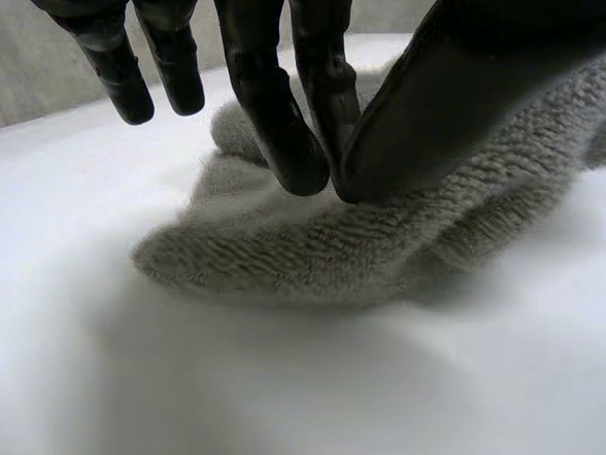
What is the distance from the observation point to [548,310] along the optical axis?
0.445ft

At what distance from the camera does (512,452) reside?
99 mm

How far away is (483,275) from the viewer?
6.05 inches

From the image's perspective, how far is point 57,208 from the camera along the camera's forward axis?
261mm

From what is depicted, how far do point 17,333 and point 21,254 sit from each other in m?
0.08

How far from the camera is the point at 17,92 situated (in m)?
0.50

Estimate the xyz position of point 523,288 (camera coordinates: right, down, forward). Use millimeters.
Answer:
(80, 22, 146)

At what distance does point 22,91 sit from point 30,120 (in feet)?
0.12

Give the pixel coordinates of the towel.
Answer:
(329,250)

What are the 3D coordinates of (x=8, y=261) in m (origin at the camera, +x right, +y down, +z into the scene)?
(-0.152, 0.018, 0.209)

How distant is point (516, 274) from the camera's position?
15.2cm

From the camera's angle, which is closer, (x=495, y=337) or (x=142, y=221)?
(x=495, y=337)

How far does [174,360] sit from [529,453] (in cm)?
10.5

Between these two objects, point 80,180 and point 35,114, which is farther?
point 35,114

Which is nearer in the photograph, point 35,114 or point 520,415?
point 520,415

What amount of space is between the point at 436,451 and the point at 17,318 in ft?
0.53

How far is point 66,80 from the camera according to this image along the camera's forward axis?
538mm

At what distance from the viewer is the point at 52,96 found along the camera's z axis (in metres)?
0.53
